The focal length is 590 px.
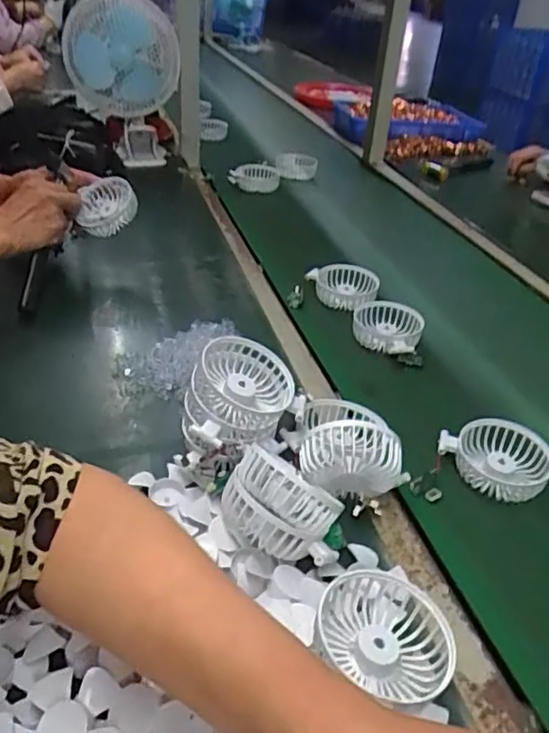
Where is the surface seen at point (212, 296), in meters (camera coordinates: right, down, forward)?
(-0.085, -0.096, 0.806)

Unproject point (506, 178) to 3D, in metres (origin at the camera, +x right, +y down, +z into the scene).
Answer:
(0.510, -0.414, 1.283)

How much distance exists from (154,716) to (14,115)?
1.234m

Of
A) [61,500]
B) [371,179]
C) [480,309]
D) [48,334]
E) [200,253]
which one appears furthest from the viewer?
[371,179]

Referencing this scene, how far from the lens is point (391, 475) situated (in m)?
0.503

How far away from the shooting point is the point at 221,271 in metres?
0.858

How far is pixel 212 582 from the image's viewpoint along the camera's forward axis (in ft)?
0.988

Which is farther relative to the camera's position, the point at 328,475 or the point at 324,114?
the point at 324,114

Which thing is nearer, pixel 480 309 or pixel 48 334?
pixel 48 334

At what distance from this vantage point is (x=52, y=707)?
1.187 feet

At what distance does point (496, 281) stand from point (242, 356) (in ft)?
1.948

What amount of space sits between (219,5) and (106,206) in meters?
1.969

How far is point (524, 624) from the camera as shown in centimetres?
47.2

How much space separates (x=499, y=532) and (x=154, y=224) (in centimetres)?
72.5

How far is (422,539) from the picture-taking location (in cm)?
52.2

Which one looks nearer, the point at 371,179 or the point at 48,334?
the point at 48,334

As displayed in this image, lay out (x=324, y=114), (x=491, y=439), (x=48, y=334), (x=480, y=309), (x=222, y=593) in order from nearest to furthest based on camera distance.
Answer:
(x=222, y=593) → (x=491, y=439) → (x=48, y=334) → (x=480, y=309) → (x=324, y=114)

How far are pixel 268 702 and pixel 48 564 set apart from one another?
144 millimetres

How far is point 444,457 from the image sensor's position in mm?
581

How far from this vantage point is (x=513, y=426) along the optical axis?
0.599 meters

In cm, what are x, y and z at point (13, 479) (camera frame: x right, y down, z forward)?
(-14.3, 6.2, 32.5)

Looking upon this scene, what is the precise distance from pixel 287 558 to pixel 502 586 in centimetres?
19.0

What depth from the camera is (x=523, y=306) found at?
922 mm
